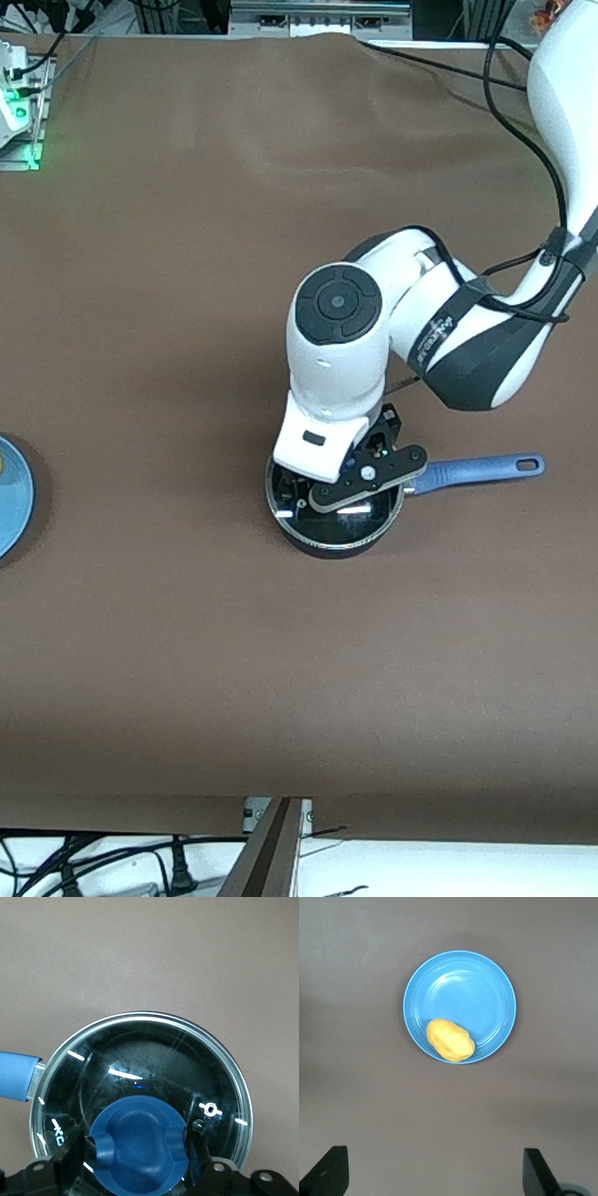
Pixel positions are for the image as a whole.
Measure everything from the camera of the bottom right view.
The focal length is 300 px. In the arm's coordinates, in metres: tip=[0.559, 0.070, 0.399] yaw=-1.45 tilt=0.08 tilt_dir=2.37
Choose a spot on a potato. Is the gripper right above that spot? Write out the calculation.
Potato: at (450, 1040)
Where the gripper would land: (462, 1047)
Offset right in the picture ~ -0.021 m
Offset up in the picture ~ 0.013 m
Picture right, in the arm's axes = (cos(yaw), sin(yaw)) = (cos(-1.45), sin(-1.45)) = (0.121, -0.993)
Picture up, in the arm's axes = (-sin(yaw), cos(yaw)) = (0.993, 0.121)
Move = offset right * picture right + offset up * picture up = -0.021 * (0.121, -0.993) + 0.013 * (0.993, 0.121) = (0.010, 0.022) m
Target = tip + move = (0.559, 0.070) + (0.010, 0.022) = (0.569, 0.092) m
Length of the move = sqrt(0.010**2 + 0.022**2) = 0.024 m
Lined up (within 0.02 m)? 0.024 >= 0.02, so no
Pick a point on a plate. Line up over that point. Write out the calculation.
Plate: at (464, 987)
Where the gripper would land: (462, 1047)
Offset right in the picture ~ 0.002 m
Offset up in the picture ~ 0.101 m
Picture right, in the arm's axes = (cos(yaw), sin(yaw)) = (cos(-1.45), sin(-1.45)) = (0.121, -0.993)
Picture up, in the arm's axes = (-sin(yaw), cos(yaw)) = (0.993, 0.121)
Move = offset right * picture right + offset up * picture up = 0.002 * (0.121, -0.993) + 0.101 * (0.993, 0.121) = (0.101, 0.010) m
Target = tip + move = (0.559, 0.070) + (0.101, 0.010) = (0.660, 0.080) m
Length of the move = sqrt(0.101**2 + 0.010**2) = 0.101 m
Lined up before moving (within 0.02 m)? 0.101 >= 0.02, so no
